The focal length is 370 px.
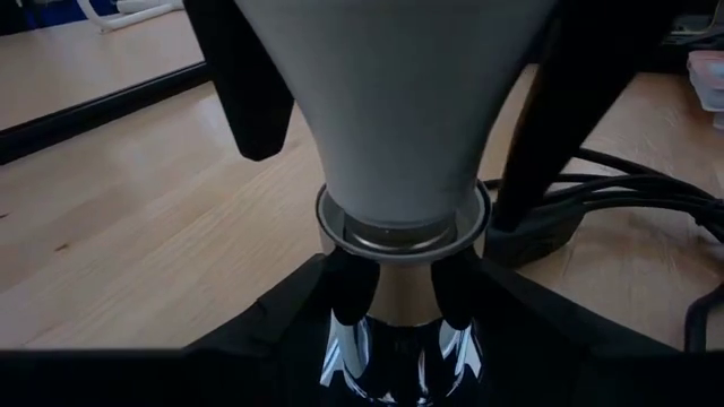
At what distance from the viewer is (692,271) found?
164 mm

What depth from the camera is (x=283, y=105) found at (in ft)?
0.275

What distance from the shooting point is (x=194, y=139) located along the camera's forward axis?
1.048 ft

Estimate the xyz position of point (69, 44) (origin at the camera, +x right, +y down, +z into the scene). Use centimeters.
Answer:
(-58.7, -32.1, 72.1)

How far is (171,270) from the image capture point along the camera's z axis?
0.610 ft

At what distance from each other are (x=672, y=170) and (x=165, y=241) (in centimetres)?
31.1

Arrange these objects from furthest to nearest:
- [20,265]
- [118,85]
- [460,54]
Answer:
[118,85], [20,265], [460,54]

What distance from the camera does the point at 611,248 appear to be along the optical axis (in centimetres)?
17.9

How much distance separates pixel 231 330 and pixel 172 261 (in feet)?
0.496

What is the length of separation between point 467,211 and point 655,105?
12.96 inches

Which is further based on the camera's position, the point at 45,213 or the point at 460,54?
the point at 45,213

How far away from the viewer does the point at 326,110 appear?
61 mm

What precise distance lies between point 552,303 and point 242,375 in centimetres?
6.0

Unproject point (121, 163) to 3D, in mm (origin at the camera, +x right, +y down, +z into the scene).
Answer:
(-195, -34, 291)

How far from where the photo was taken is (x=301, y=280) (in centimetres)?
8.5

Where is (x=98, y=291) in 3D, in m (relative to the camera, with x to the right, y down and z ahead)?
(-0.130, 0.042, 0.177)

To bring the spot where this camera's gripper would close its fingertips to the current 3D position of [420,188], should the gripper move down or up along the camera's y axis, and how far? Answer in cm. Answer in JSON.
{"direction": "up", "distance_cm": 2.2}

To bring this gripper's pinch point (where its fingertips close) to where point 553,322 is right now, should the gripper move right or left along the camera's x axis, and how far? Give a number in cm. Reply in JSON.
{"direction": "right", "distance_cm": 2.4}

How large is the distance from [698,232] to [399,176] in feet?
0.664

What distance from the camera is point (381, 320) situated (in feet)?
0.307

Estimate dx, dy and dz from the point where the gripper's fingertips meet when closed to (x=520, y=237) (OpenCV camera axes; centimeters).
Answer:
(5.8, -0.5, 5.1)

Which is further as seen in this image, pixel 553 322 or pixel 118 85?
pixel 118 85

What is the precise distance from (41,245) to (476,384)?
245mm

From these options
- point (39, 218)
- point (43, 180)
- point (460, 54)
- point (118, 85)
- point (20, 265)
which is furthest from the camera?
point (118, 85)

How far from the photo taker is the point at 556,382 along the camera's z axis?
0.211ft

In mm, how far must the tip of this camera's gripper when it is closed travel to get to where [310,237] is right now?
99

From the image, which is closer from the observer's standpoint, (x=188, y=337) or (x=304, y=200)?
(x=188, y=337)
